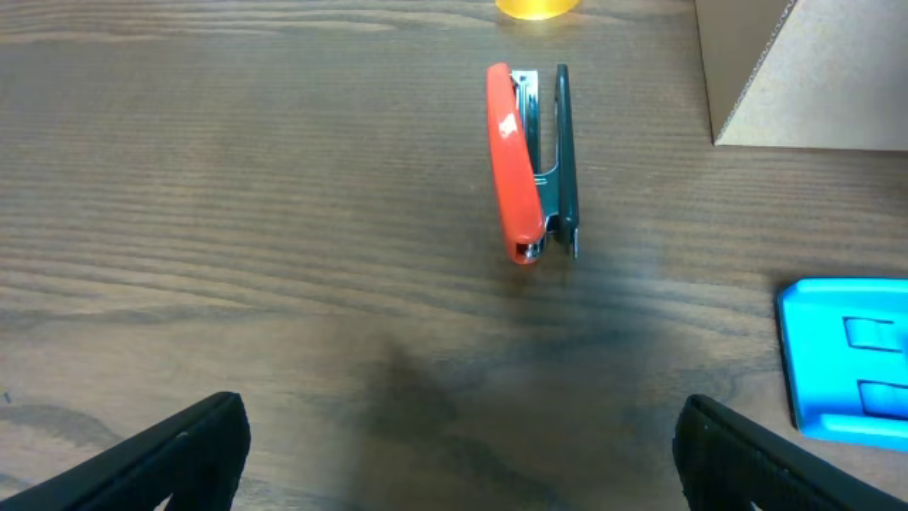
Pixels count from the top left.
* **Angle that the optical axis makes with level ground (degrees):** 62
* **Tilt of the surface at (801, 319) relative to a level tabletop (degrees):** 9
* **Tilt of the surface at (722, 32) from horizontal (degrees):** 86
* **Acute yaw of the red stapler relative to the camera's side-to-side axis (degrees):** 89
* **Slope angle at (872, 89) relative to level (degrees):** 88
